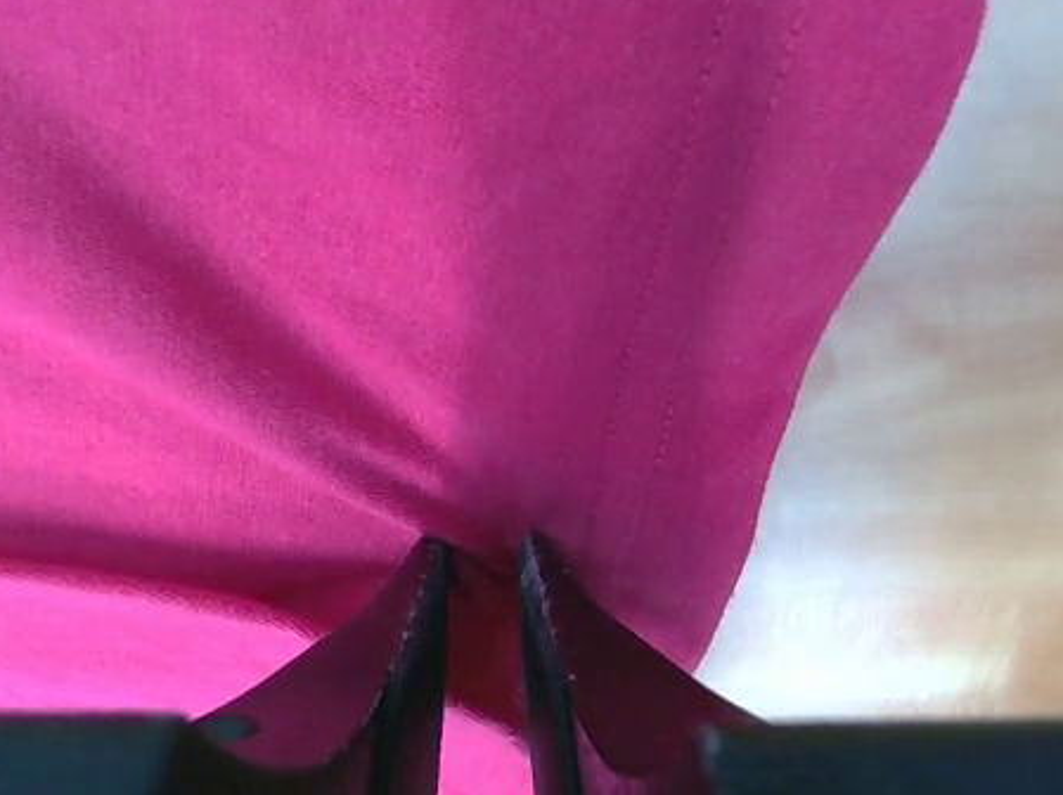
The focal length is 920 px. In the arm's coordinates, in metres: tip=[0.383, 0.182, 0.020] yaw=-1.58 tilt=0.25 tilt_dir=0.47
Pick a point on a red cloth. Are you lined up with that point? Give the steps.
Red cloth: at (226, 240)
Where the gripper would land: (485, 558)
Offset right in the image ≈ -0.034 m
Offset up in the image ≈ 0.055 m
Image right, in the arm's axes = (cos(yaw), sin(yaw)) = (cos(-1.58), sin(-1.58)) = (-0.009, -1.000)
Image up, in the arm's axes = (-sin(yaw), cos(yaw)) = (1.000, -0.009)
Move = offset right × image right + offset up × image up = -0.034 × (-0.009, -1.000) + 0.055 × (1.000, -0.009) = (0.055, 0.034) m
Target = tip + move = (0.383, 0.182) + (0.055, 0.034) = (0.438, 0.216) m
Length of the move = √(0.055² + 0.034²) = 0.065 m
Lined up (within 0.02 m)? 0.065 ≥ 0.02, so no
